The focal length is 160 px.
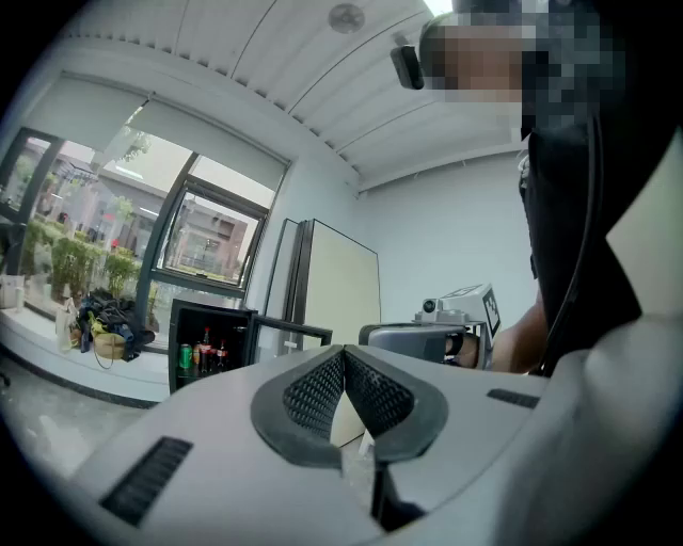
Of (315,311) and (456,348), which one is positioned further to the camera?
(315,311)

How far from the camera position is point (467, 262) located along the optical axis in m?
1.149

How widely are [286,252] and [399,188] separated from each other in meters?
1.520

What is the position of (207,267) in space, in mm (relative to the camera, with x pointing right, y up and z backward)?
(-1235, 26, -1231)

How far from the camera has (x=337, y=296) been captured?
4.057ft

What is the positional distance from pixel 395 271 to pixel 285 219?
3.865 ft

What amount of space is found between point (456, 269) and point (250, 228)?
1.982 meters

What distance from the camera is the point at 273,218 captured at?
4.671 ft

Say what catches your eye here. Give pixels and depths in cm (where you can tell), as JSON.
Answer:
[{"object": "green can", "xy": [183, 358]}, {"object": "small black fridge", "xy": [206, 344], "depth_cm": 63.7}, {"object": "tall cream panel", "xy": [335, 294], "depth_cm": 122.6}]

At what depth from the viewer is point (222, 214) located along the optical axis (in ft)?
4.280

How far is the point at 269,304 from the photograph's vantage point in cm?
118.3

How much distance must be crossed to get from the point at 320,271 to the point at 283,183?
43.79 inches

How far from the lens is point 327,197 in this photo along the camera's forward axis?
1763mm

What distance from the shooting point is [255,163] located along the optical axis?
1362 millimetres

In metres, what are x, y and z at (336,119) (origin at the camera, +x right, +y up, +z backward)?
(-0.058, 1.547, -1.306)

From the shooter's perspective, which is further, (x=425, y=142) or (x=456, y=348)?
(x=425, y=142)

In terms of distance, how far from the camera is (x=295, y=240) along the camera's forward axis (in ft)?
4.542
